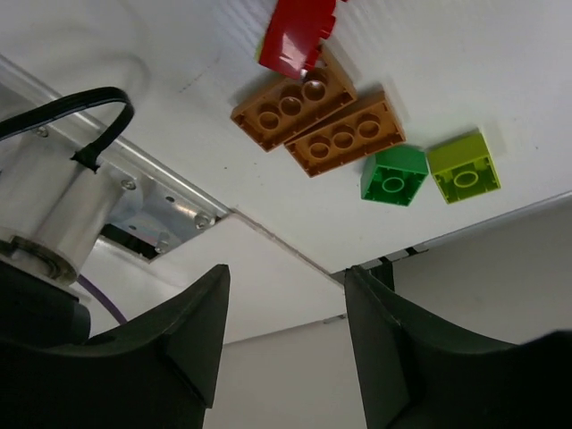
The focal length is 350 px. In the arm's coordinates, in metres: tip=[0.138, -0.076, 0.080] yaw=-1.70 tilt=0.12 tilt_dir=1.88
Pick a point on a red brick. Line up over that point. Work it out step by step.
Red brick: at (299, 37)
Spot straight below the gripper: (302, 138)
Error right in the picture ≈ -0.001 m
Error up in the picture ≈ 0.065 m
Picture right, in the arm's axes = (cos(yaw), sin(yaw)) = (cos(-1.70), sin(-1.70)) = (-0.129, -0.992)
Picture up, in the arm's axes = (-sin(yaw), cos(yaw)) = (0.992, -0.129)
Move = error right * picture right + error up * picture up = -0.001 * (-0.129, -0.992) + 0.065 * (0.992, -0.129) = (0.065, -0.007) m
Target = tip + move = (0.138, -0.076) + (0.065, -0.007) = (0.203, -0.083) m
Length of the move = sqrt(0.065^2 + (-0.007)^2) = 0.065 m
Lined up to begin with (within 0.02 m)? 0.065 >= 0.02, so no
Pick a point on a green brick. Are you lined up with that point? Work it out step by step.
Green brick: at (393, 174)
Spot straight below the gripper: (302, 138)
Error right in the picture ≈ 0.055 m
Error up in the picture ≈ -0.017 m
Picture right, in the arm's axes = (cos(yaw), sin(yaw)) = (cos(-1.70), sin(-1.70)) = (-0.129, -0.992)
Picture up, in the arm's axes = (-sin(yaw), cos(yaw)) = (0.992, -0.129)
Move = error right * picture right + error up * picture up = 0.055 * (-0.129, -0.992) + (-0.017) * (0.992, -0.129) = (-0.024, -0.052) m
Target = tip + move = (0.138, -0.076) + (-0.024, -0.052) = (0.114, -0.128) m
Length of the move = sqrt((-0.024)^2 + (-0.052)^2) = 0.057 m
Lined up (within 0.02 m)? 0.057 >= 0.02, so no
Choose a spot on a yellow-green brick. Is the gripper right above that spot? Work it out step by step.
Yellow-green brick: at (462, 166)
Spot straight below the gripper: (302, 138)
Error right in the picture ≈ 0.093 m
Error up in the picture ≈ -0.010 m
Picture right, in the arm's axes = (cos(yaw), sin(yaw)) = (cos(-1.70), sin(-1.70)) = (-0.129, -0.992)
Picture up, in the arm's axes = (-sin(yaw), cos(yaw)) = (0.992, -0.129)
Move = error right * picture right + error up * picture up = 0.093 * (-0.129, -0.992) + (-0.010) * (0.992, -0.129) = (-0.022, -0.091) m
Target = tip + move = (0.138, -0.076) + (-0.022, -0.091) = (0.116, -0.167) m
Length of the move = sqrt((-0.022)^2 + (-0.091)^2) = 0.094 m
Lined up (within 0.02 m)? 0.094 >= 0.02, so no
